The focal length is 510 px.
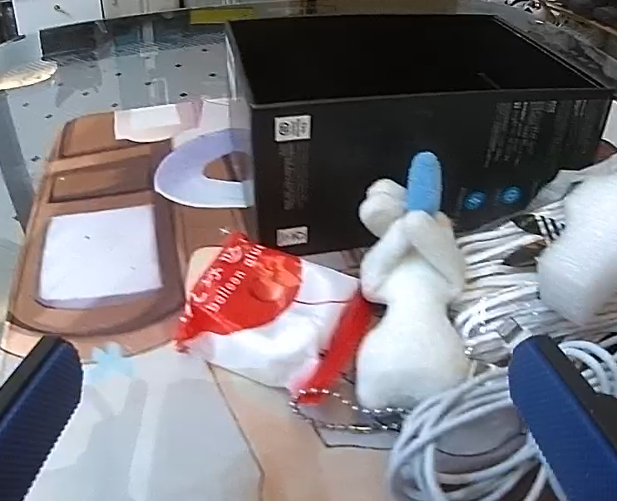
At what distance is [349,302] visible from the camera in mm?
180

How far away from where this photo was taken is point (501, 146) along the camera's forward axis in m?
0.211

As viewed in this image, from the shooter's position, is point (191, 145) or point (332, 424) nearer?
point (332, 424)

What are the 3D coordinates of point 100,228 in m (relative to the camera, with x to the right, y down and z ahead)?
(-0.102, -0.009, 0.237)

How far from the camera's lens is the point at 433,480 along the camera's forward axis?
0.443ft

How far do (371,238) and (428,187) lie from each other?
0.160ft

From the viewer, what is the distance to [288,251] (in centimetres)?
22.2

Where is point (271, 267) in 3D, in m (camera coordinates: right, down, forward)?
(-0.013, 0.006, 0.187)

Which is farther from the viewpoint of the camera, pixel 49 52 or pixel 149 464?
pixel 49 52

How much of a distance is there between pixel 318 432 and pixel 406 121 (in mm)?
119

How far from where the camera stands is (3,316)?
191 millimetres

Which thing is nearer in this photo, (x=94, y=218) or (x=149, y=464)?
(x=149, y=464)

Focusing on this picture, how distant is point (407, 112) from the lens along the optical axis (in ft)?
0.620

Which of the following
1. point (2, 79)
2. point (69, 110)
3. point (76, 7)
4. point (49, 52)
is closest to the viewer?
point (69, 110)

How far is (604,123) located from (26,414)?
10.15 inches

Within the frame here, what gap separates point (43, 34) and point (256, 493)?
56.4 cm

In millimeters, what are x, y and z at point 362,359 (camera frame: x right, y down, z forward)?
(17, 35, 162)

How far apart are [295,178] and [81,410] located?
0.390 ft

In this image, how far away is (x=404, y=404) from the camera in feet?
0.515

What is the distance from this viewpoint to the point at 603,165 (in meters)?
0.184

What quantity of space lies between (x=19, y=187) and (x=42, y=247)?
6.7 centimetres

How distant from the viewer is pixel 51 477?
140 millimetres

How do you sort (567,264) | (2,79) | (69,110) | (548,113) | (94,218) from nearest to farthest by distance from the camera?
(567,264), (548,113), (94,218), (69,110), (2,79)
